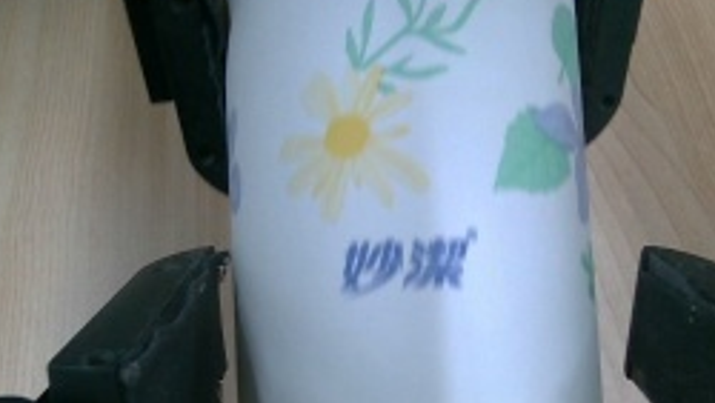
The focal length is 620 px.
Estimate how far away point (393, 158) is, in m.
0.085
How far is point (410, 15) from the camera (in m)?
0.074
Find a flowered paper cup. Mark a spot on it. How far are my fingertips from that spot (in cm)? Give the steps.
Where the fingertips would meet: pixel (425, 289), depth ≈ 11.2 cm
Flowered paper cup: pixel (416, 181), depth ≈ 8.5 cm
Forward = object depth − fingertip depth = 8.5 − 11.2 = -2.7 cm
Right of the fingertips ≈ -0.3 cm
Down from the fingertips ≈ -1.6 cm
Distance = √(forward² + right² + down²) = √((-2.7)² + (-0.3)² + (-1.6)²) = 3.2 cm
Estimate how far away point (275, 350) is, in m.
0.091
